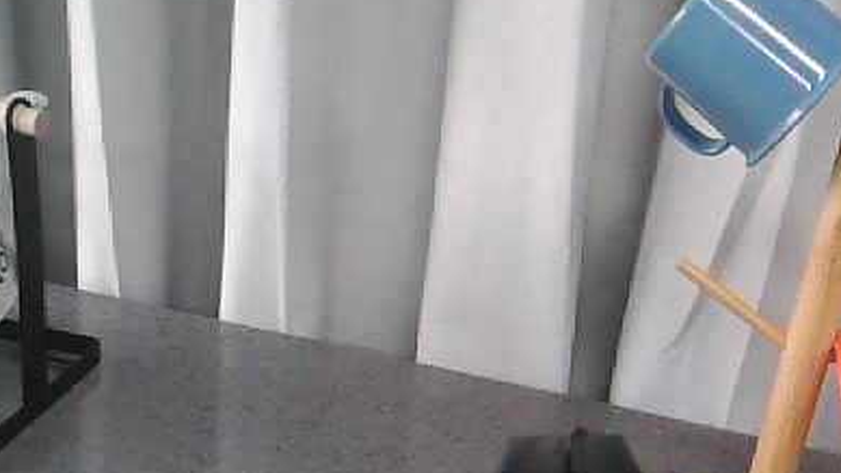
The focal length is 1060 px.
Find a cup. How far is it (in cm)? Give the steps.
Pixel: (755, 48)
Endpoints: (679, 13), (804, 113)
Size in the image = sqrt((804 - 679)**2 + (113 - 13)**2) = 160 px
Real size ~ 6.5 cm
Depth = focal length * real size / size in the image = 1060 * 6.5 / 160 = 43.1 cm
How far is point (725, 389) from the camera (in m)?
0.686
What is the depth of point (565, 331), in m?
0.686
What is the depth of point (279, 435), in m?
0.614
